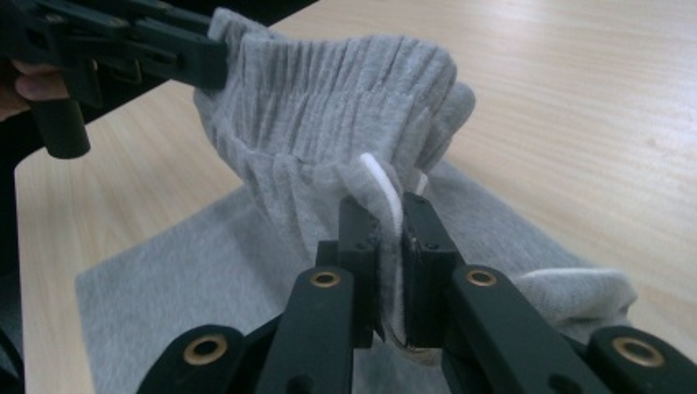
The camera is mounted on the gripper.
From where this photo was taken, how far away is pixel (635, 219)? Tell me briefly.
The camera is separated from pixel (635, 219) by 18.1 centimetres.
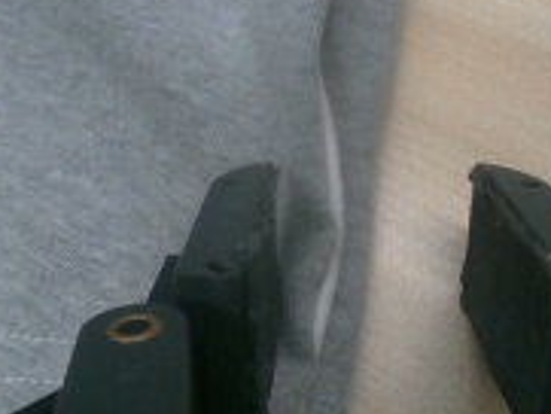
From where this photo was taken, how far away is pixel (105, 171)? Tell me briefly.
The camera is separated from pixel (105, 171) by 12.6 centimetres.
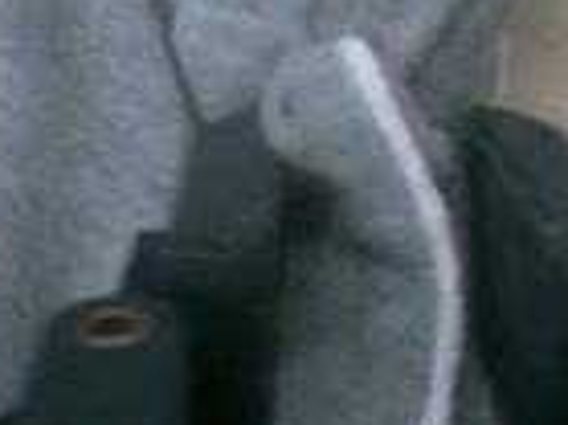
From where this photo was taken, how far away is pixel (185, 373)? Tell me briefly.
The camera is separated from pixel (185, 373) by 6.4 centimetres.
